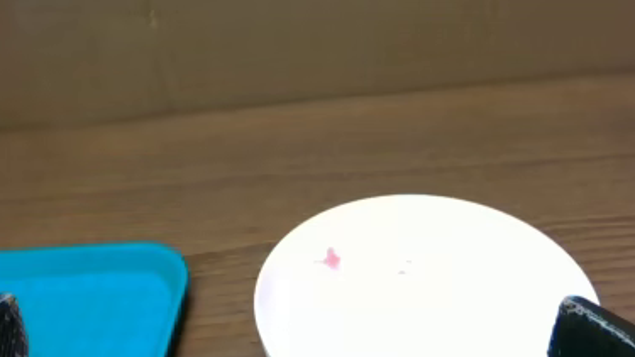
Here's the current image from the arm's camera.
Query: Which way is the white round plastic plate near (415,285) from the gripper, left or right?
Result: right
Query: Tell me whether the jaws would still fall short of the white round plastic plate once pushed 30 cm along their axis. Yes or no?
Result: No
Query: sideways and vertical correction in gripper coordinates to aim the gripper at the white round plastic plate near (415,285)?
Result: 7.7 cm right and 15.5 cm down
